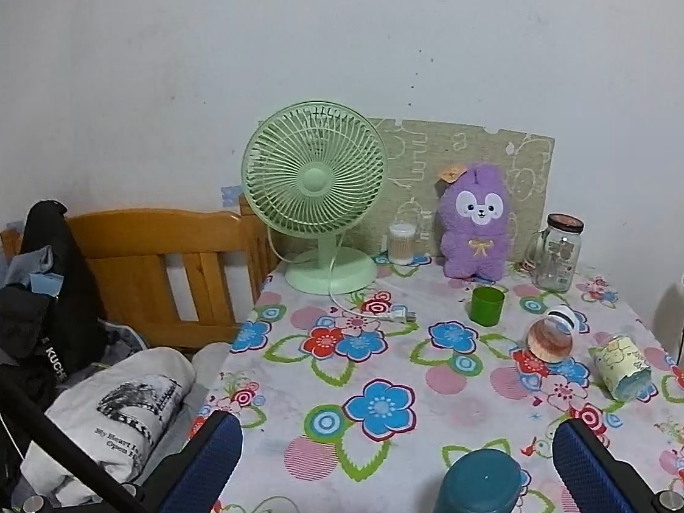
Suppose the robot is aiming for the green fan but is positioned above the green cup by mistake. To fix this, should it move left or right?
[a] right [b] left
[b] left
Is pulling the green fan to the left in the photo a way to move it away from the purple plush toy?
[a] no [b] yes
[b] yes
If this photo were mirrored left to right, would the purple plush toy end up on the left half?
[a] no [b] yes
[b] yes
